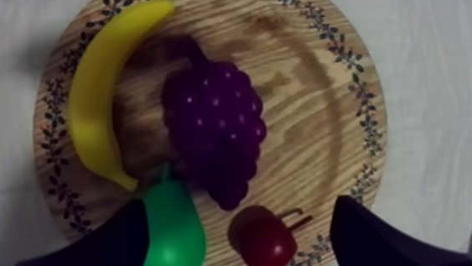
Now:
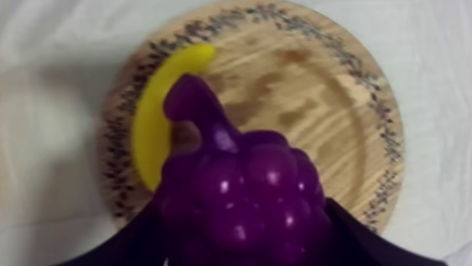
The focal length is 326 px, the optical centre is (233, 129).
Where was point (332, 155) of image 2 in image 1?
[302, 141]
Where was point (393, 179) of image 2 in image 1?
[371, 176]
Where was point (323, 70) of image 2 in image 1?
[298, 43]
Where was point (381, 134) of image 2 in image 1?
[360, 122]
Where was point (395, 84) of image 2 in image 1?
[381, 67]
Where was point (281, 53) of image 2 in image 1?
[251, 18]
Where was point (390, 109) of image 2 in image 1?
[373, 94]
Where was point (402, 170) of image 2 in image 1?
[382, 166]
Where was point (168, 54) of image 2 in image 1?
[121, 11]
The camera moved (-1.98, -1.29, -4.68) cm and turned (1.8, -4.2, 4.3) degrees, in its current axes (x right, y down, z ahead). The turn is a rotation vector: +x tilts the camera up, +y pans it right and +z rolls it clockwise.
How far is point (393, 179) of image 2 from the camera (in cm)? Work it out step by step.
Match in image 1: (371, 176)
Lens distortion: too large to triangulate
Estimated depth ≈ 33.0 cm
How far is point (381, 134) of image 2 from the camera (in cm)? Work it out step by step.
Match in image 1: (360, 122)
Lens distortion: too large to triangulate
Estimated depth ≈ 32.6 cm
